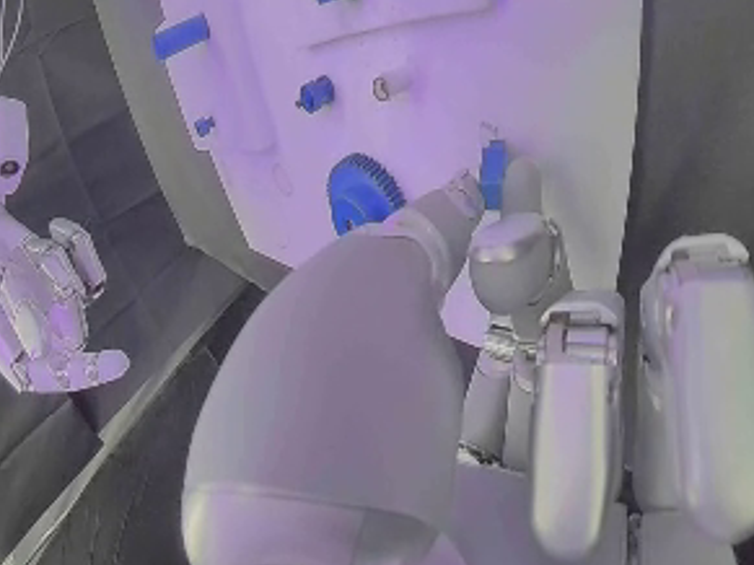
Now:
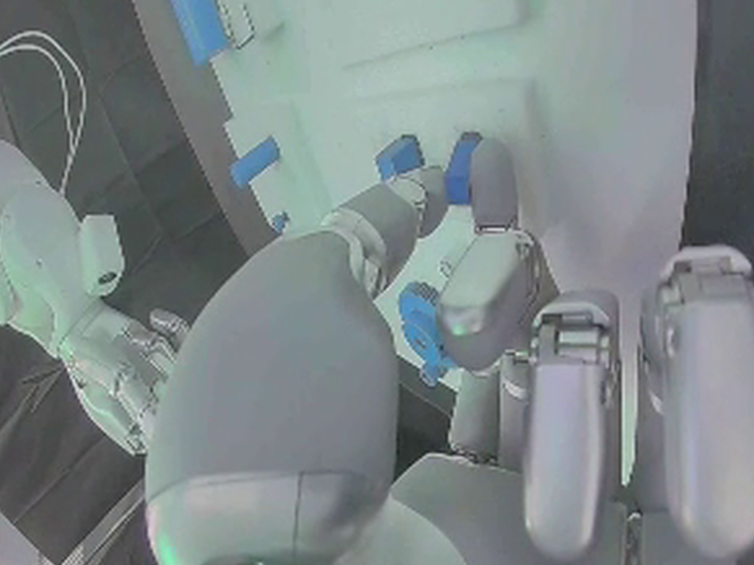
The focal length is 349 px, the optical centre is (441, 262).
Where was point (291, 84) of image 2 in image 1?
out of view
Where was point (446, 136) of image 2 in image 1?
out of view
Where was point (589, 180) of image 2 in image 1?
out of view
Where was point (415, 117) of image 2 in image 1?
out of view
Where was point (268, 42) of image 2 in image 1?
out of view
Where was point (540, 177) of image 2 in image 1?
out of view
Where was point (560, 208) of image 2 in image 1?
out of view
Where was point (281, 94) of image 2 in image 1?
out of view
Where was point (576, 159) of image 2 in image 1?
out of view
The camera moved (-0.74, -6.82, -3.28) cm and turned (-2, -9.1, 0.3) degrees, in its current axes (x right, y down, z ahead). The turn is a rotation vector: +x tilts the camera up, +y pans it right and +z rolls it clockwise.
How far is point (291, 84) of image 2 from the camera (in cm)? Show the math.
Match in image 1: out of view, so can't triangulate
Estimated depth ≈ 20.6 cm
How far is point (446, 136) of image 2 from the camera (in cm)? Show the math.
Match in image 1: out of view, so can't triangulate
Estimated depth ≈ 13.7 cm
